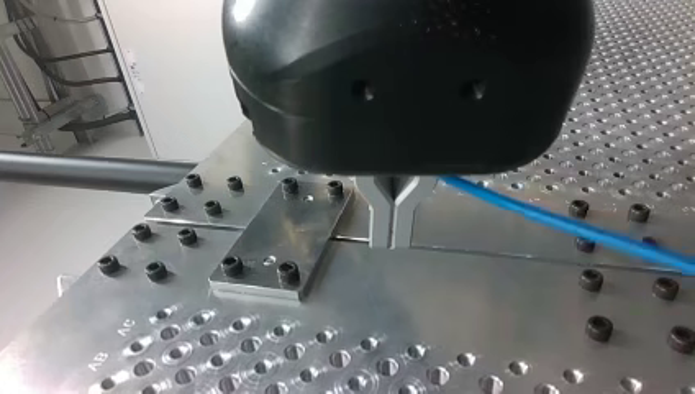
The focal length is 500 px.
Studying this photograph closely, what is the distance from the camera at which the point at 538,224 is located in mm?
271

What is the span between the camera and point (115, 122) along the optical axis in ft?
6.650

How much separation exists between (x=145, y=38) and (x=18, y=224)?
716mm

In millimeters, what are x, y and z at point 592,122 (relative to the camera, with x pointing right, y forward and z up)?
(177, 369, 67)

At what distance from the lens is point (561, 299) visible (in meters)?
0.225

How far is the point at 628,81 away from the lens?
429mm

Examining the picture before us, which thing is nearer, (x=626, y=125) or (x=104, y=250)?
(x=626, y=125)

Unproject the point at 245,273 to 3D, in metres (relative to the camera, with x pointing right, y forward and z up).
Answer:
(-0.054, 0.249, -0.030)

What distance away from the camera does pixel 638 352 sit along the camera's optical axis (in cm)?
19.7

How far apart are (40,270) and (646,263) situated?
1538 millimetres

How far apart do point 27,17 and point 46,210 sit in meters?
0.698

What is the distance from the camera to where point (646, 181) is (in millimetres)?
298

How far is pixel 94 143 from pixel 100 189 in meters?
1.820

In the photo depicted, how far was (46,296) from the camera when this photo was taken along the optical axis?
1291mm

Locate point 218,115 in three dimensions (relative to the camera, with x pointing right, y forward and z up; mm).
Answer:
(-449, 1665, 323)

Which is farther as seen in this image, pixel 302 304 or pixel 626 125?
pixel 626 125

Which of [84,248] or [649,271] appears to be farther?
[84,248]

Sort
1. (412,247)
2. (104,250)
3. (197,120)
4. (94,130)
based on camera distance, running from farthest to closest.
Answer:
1. (94,130)
2. (197,120)
3. (104,250)
4. (412,247)

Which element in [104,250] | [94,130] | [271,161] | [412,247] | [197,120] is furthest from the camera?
[94,130]

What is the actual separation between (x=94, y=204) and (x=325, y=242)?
1.630 m

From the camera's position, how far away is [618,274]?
0.768ft

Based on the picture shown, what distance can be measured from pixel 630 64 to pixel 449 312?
36.7cm

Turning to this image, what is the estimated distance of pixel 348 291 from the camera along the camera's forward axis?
0.786ft
